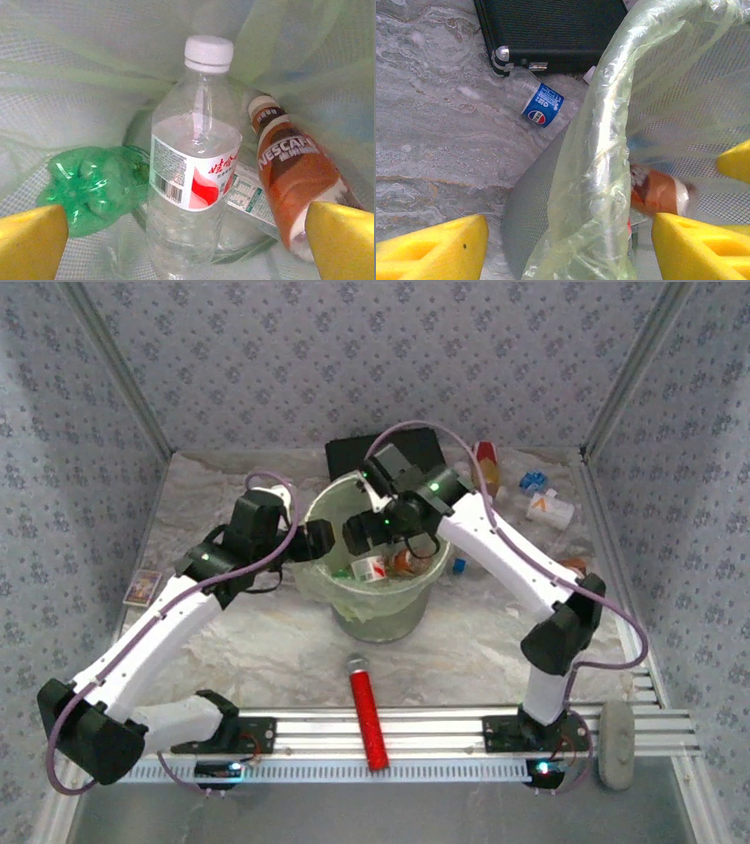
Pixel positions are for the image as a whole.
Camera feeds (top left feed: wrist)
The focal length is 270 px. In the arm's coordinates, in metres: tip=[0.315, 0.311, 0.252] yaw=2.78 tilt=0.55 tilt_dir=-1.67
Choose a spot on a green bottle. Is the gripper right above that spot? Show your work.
Green bottle: at (93, 187)
Spot straight below the gripper: (207, 176)
Error right in the picture: about -0.076 m
Error up in the picture: about -0.005 m
Picture right, in the arm's axes = (cos(yaw), sin(yaw)) = (cos(2.78), sin(2.78)) = (-0.935, 0.354)
Picture up, in the arm's axes = (-sin(yaw), cos(yaw)) = (-0.354, -0.935)
Move = error right * picture right + error up * picture up = -0.076 * (-0.935, 0.354) + (-0.005) * (-0.354, -0.935) = (0.073, -0.022) m
Goal = tip + move = (0.315, 0.311) + (0.073, -0.022) = (0.388, 0.289) m
Distance to move = sqrt(0.073^2 + (-0.022)^2) = 0.076 m
Lined up (within 0.02 m)? 0.076 >= 0.02, so no
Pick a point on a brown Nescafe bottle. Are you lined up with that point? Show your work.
Brown Nescafe bottle: at (293, 170)
Spot straight below the gripper: (207, 176)
Error right in the picture: about 0.060 m
Error up in the picture: about 0.002 m
Picture right, in the arm's axes = (cos(yaw), sin(yaw)) = (cos(2.78), sin(2.78)) = (-0.935, 0.354)
Picture up, in the arm's axes = (-sin(yaw), cos(yaw)) = (-0.354, -0.935)
Move = error right * picture right + error up * picture up = 0.060 * (-0.935, 0.354) + 0.002 * (-0.354, -0.935) = (-0.057, 0.019) m
Goal = tip + move = (0.315, 0.311) + (-0.057, 0.019) = (0.258, 0.330) m
Distance to move = sqrt((-0.057)^2 + 0.019^2) = 0.060 m
Lined up (within 0.02 m)? 0.060 >= 0.02, so no
